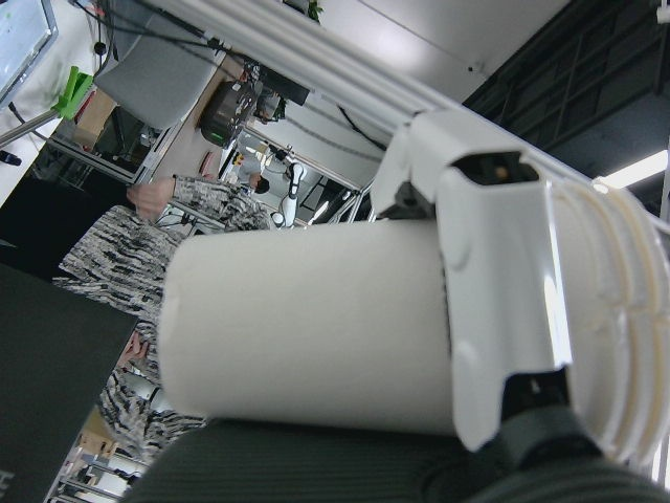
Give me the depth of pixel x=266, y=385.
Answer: 4.1 in
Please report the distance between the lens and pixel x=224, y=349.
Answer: 4.2 in
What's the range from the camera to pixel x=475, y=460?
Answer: 3.2 in
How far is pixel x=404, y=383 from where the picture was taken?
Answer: 3.9 in
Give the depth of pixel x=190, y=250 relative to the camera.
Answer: 4.8 in
